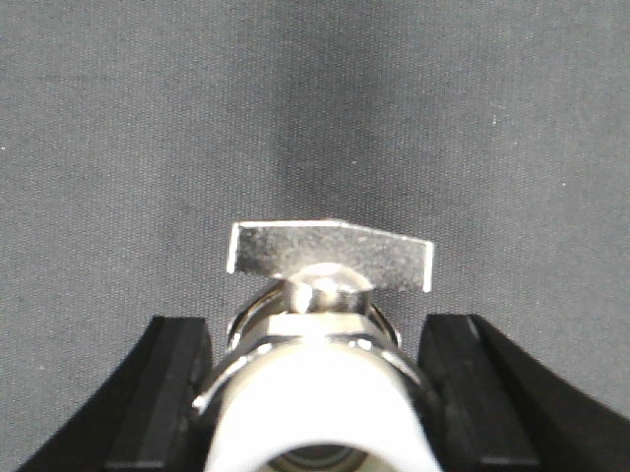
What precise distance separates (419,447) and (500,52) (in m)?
0.232

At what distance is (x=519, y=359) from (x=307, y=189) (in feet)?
0.604

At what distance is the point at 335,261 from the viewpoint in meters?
0.105

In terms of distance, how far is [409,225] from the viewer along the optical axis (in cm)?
25.9

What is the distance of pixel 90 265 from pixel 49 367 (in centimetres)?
6.0

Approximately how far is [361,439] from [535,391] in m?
0.029

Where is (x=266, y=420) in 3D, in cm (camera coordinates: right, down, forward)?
(-0.8, 3.2, 7.8)

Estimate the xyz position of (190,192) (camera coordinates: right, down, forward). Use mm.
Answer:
(-68, -15, 267)

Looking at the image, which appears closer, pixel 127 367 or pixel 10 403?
pixel 127 367

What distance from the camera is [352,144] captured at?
0.262m

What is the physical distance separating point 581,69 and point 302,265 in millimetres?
225

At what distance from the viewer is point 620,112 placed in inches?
10.01

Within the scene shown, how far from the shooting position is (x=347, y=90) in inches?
10.35

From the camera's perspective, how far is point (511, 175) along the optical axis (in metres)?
0.256

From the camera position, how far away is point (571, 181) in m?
0.255

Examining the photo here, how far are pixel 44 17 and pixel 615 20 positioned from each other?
306 mm

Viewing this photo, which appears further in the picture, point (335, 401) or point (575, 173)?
point (575, 173)

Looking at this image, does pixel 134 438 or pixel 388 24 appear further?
pixel 388 24

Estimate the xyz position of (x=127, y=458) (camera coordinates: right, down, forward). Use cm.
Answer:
(-2.7, 3.4, 7.0)

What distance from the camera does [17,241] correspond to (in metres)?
0.271

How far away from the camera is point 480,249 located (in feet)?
0.843
